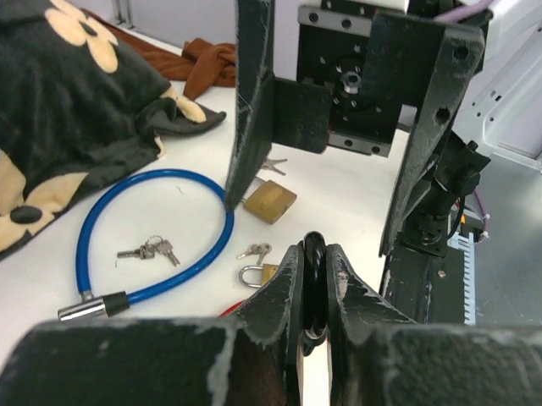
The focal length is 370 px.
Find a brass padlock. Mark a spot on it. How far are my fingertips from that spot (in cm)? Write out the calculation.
Where the fingertips would meet: at (316, 250), depth ≈ 14.9 cm
Brass padlock: at (272, 199), depth ≈ 52.5 cm
Ahead = object depth - fingertip depth = 52.5 - 14.9 = 37.6 cm
Right of the fingertips ≈ -6.9 cm
Down from the fingertips ≈ -2.6 cm
Distance = √(ahead² + right² + down²) = √(37.6² + (-6.9)² + (-2.6)²) = 38.3 cm
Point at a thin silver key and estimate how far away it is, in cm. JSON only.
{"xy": [164, 247], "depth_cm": 44.6}
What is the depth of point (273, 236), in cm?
49.8
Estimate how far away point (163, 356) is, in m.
0.033
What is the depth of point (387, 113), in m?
0.246
